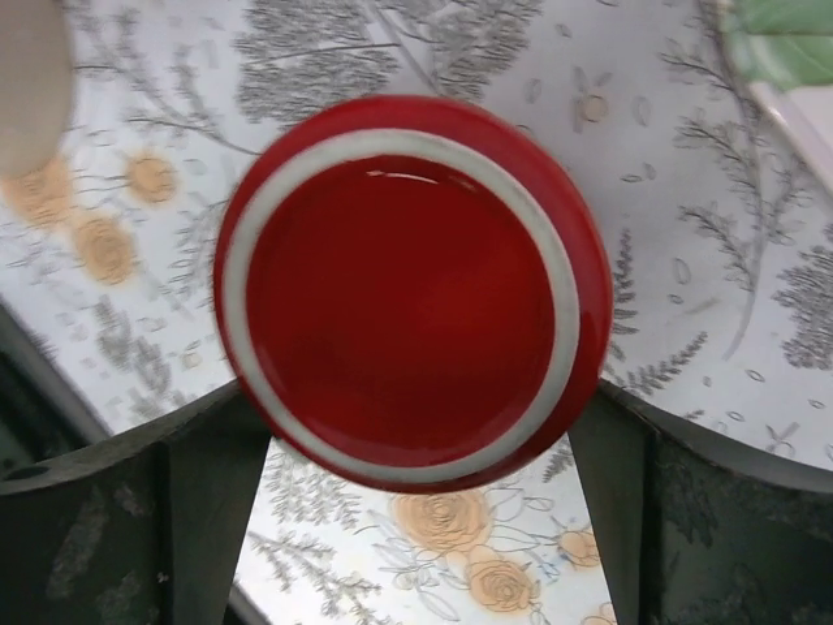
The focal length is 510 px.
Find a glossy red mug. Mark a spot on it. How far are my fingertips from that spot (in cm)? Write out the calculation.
Where the fingertips would meet: at (415, 384), depth ≈ 14.9 cm
Glossy red mug: at (414, 292), depth ≈ 10.1 cm
Forward = object depth - fingertip depth = 10.1 - 14.9 = -4.8 cm
Right of the fingertips ≈ 0.0 cm
Down from the fingertips ≈ -2.4 cm
Distance = sqrt(forward^2 + right^2 + down^2) = sqrt((-4.8)^2 + 0.0^2 + (-2.4)^2) = 5.4 cm
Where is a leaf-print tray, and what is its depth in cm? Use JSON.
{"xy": [776, 39], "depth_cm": 13.9}
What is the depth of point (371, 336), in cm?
10.5
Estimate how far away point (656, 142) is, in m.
0.155
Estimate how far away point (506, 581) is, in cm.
21.1
